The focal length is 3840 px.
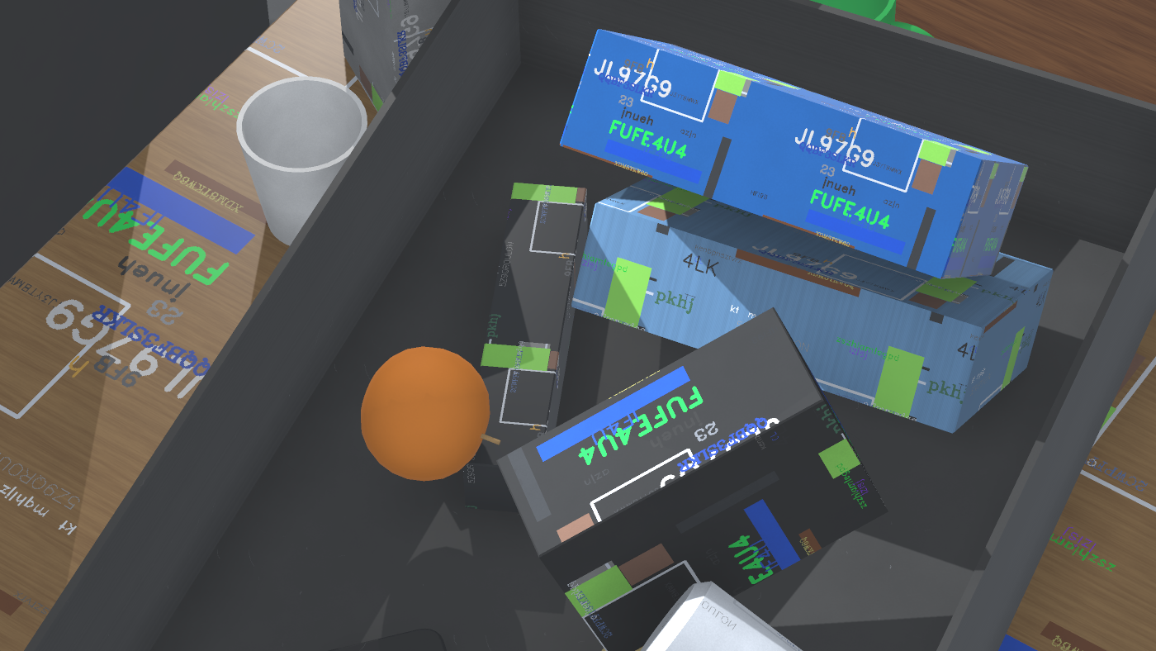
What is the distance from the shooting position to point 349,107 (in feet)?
6.938

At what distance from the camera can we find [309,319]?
2027 millimetres

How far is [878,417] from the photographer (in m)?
2.050

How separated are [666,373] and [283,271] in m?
0.224

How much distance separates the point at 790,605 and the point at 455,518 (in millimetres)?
183

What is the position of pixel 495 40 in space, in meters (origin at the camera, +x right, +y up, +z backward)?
(-0.047, 0.161, -2.167)

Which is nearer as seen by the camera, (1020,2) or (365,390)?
(365,390)

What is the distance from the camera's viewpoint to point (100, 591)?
6.147 feet

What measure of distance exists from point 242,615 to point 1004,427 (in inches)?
16.39

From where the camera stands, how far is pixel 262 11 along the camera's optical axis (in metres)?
2.641

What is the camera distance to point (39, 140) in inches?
97.21

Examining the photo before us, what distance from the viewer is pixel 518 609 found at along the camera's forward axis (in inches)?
77.69

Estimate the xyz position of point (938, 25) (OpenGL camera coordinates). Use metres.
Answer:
(0.247, 0.205, -2.630)

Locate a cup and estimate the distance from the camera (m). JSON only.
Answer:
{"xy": [297, 145], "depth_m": 2.147}

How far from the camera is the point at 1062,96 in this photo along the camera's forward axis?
2.051 m

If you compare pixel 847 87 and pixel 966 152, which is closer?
pixel 966 152

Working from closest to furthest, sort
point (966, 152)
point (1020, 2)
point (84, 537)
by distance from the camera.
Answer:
point (966, 152) → point (84, 537) → point (1020, 2)

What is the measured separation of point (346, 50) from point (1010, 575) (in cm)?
54.5
